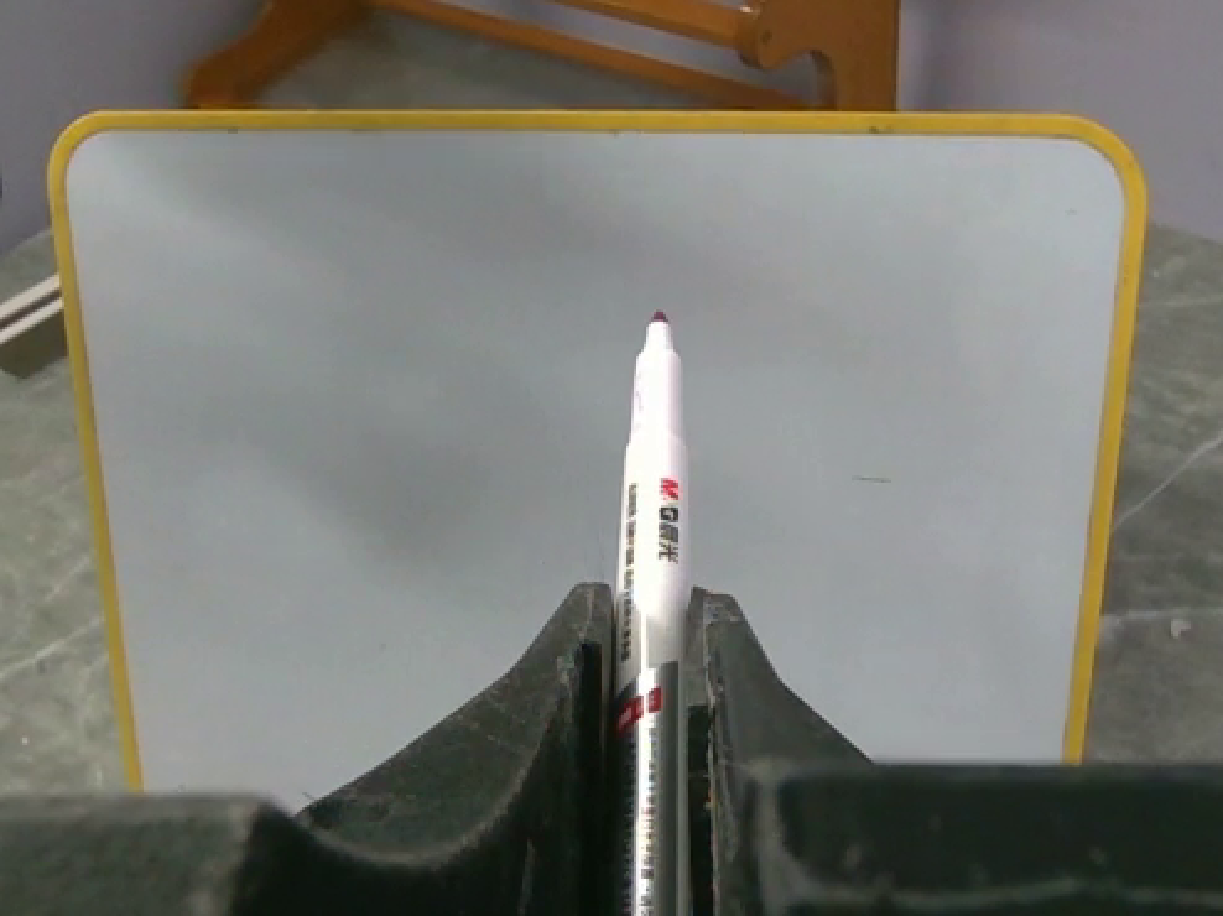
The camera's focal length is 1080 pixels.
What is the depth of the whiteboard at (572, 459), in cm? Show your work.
Actual size ≈ 34.5 cm
Endpoints: (87, 459), (1115, 459)
Size in the image = 1115 - 87 = 1028 px
Distance from the camera = focal length * actual size / size in the image = 1080 * 34.5 / 1028 = 36.2 cm
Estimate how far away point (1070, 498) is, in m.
0.32
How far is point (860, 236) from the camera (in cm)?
30.8
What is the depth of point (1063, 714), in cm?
33.6
